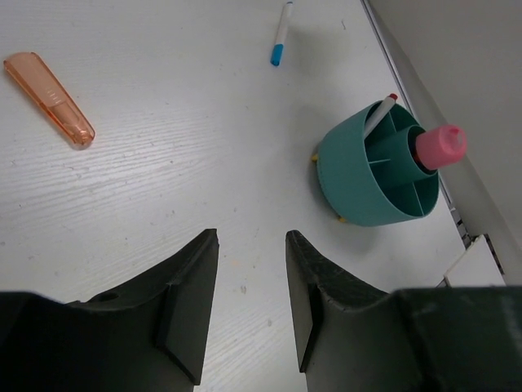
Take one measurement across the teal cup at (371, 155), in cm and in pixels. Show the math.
True size ≈ 13.4 cm
Edge pixels: (358, 112), (392, 222)
Apparent size = √((392 - 358)² + (222 - 112)²) = 115 px
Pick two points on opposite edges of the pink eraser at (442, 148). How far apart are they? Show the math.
True size ≈ 4.0 cm
Edge pixels: (435, 128), (448, 164)
Apparent size = √((448 - 435)² + (164 - 128)²) = 38 px
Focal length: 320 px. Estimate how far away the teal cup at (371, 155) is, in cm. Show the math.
Distance = focal length · true size / apparent size = 320 · 13.4 / 115 = 37.3 cm
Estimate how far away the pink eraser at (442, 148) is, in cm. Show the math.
Distance = focal length · true size / apparent size = 320 · 4.0 / 38 = 33.7 cm
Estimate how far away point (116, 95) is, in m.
0.30
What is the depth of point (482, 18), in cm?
56.6
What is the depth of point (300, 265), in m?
0.10
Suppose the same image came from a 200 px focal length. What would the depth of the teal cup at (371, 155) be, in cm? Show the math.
Distance = focal length · true size / apparent size = 200 · 13.4 / 115 = 23.3 cm
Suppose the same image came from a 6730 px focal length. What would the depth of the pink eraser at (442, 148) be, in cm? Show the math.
Distance = focal length · true size / apparent size = 6730 · 4.0 / 38 = 708.4 cm
